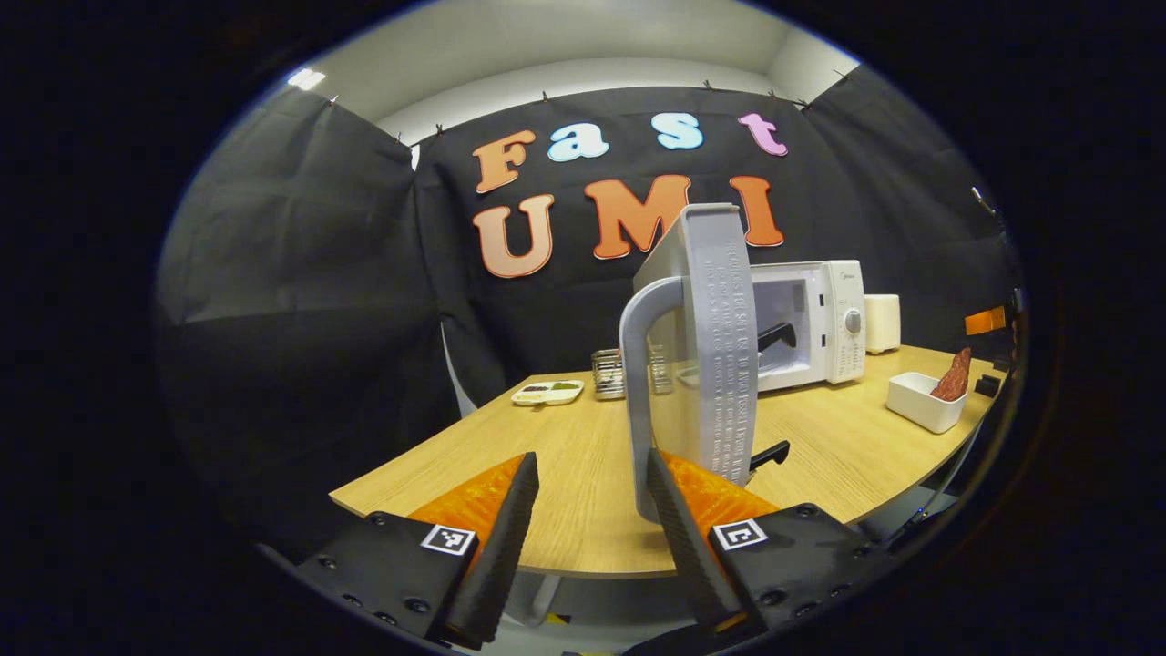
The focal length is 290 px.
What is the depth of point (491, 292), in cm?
103.9
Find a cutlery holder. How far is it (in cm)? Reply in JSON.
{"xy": [608, 375], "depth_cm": 64.3}
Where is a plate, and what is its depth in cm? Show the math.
Location: (547, 391)
Edges: (511, 396), (582, 391)
Size in the image = √((582 − 511)² + (396 − 391)²) = 71 px
Actual size ≈ 17.2 cm
Depth = focal length × actual size ÷ size in the image = 290 × 17.2 ÷ 71 = 70.3 cm
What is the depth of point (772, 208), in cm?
79.2
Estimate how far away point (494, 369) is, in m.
1.173
